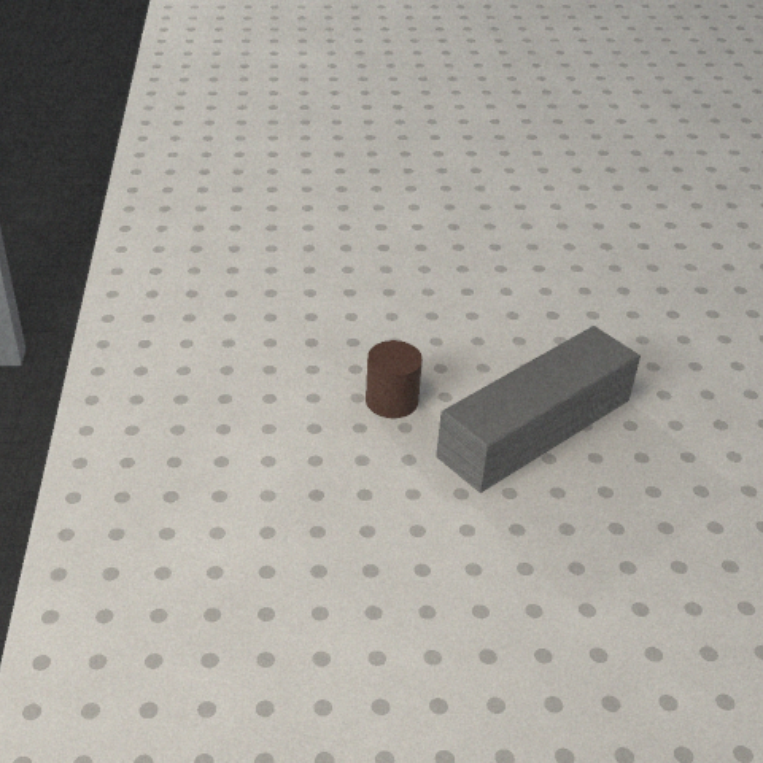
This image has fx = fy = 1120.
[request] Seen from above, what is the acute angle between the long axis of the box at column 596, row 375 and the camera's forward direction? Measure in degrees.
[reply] 47
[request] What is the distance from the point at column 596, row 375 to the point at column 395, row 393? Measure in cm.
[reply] 10.8
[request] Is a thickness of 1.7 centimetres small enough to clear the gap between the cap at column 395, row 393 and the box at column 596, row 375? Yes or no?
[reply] yes
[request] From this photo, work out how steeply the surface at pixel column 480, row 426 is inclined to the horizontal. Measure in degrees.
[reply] 1
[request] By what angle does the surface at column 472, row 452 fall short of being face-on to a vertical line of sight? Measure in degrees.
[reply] 90
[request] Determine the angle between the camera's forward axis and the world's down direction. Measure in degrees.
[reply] 49
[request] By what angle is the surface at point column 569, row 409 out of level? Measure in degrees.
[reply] 90
